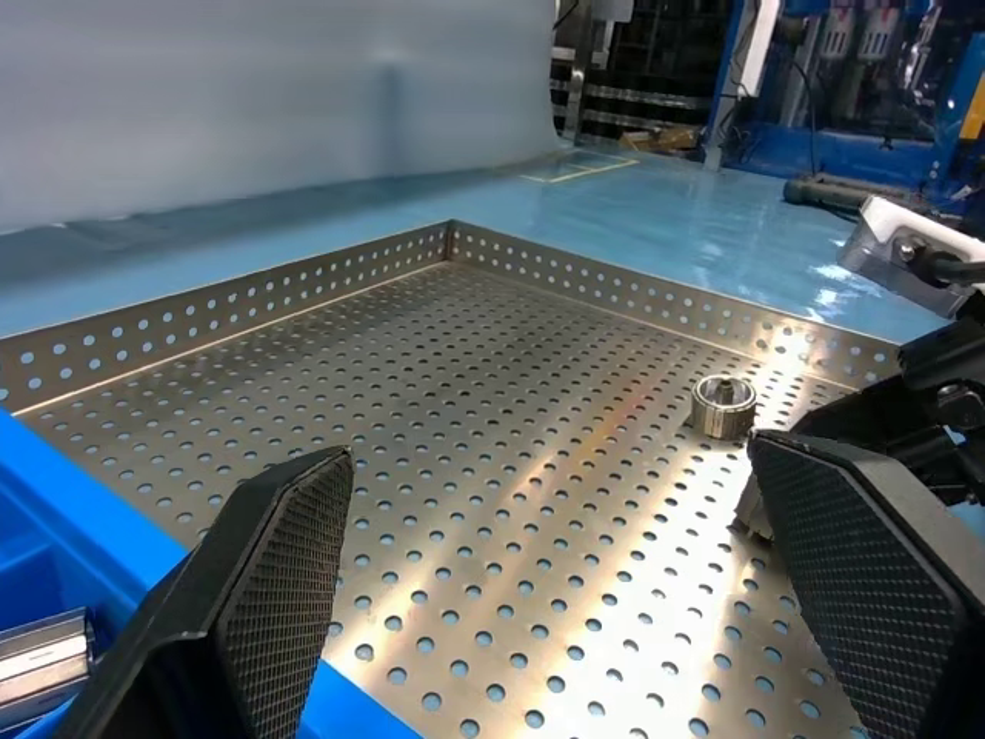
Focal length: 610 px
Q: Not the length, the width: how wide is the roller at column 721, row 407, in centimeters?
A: 3.5 centimeters.
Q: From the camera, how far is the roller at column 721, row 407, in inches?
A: 13.1 inches.
